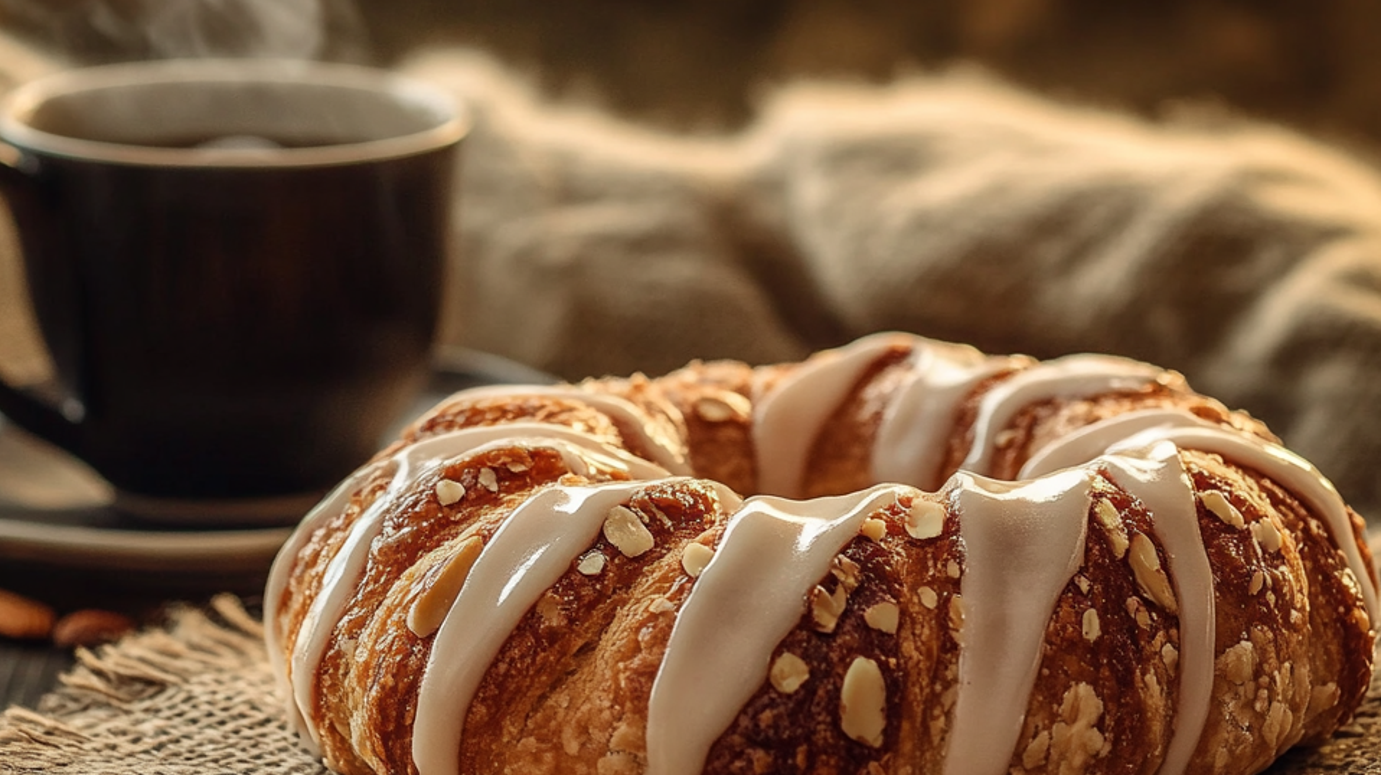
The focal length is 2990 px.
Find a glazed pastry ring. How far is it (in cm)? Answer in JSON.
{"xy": [823, 612], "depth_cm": 47.1}
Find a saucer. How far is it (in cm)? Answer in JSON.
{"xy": [58, 493], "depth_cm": 67.3}
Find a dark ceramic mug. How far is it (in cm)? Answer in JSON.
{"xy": [212, 271], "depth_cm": 62.8}
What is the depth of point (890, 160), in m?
0.782
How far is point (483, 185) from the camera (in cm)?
80.0
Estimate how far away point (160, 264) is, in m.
0.628
